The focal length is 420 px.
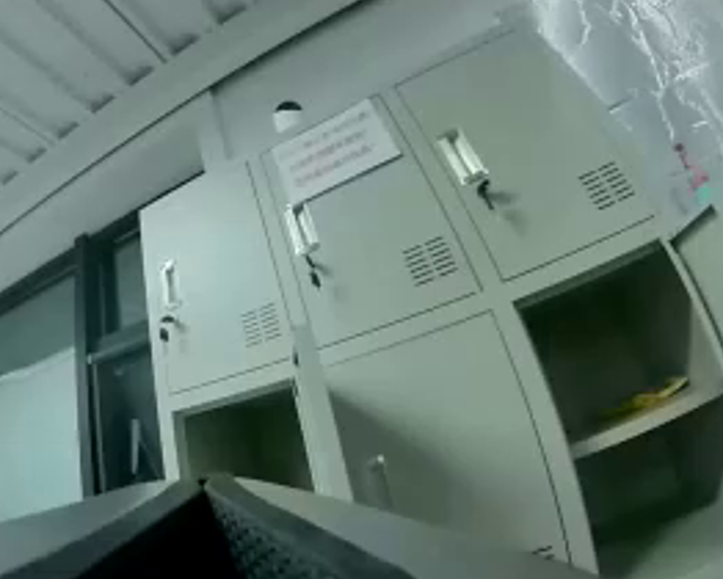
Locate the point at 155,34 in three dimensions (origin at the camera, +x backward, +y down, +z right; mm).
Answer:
(-1398, -1073, -771)

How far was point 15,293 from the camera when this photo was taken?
195.6 centimetres

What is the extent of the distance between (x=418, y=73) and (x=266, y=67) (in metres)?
0.991

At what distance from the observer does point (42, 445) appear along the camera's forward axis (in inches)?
62.35

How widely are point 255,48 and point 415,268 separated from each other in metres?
1.311

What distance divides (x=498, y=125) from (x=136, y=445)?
1790 millimetres

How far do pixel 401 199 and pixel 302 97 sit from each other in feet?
3.020

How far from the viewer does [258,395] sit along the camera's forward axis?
674 millimetres

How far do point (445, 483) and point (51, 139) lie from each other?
2.104 m

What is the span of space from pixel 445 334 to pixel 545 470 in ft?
0.723

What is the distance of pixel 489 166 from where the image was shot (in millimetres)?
679

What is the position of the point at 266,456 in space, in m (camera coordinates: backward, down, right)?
(-1.001, 0.423, -0.218)

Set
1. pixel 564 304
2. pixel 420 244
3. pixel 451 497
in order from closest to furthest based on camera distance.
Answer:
1. pixel 451 497
2. pixel 420 244
3. pixel 564 304

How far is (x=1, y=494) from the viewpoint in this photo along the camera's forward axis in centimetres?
154.9

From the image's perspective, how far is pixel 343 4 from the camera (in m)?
1.450

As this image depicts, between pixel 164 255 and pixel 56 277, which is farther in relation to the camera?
pixel 56 277

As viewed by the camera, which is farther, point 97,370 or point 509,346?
point 97,370

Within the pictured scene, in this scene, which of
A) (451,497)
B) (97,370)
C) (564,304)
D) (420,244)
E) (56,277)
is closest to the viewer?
(451,497)

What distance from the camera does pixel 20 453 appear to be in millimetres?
1600

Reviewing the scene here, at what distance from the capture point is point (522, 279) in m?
0.618

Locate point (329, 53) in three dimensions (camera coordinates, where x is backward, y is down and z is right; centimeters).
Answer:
(-143.7, -86.3, -7.1)

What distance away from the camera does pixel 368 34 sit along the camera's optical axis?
4.646 ft
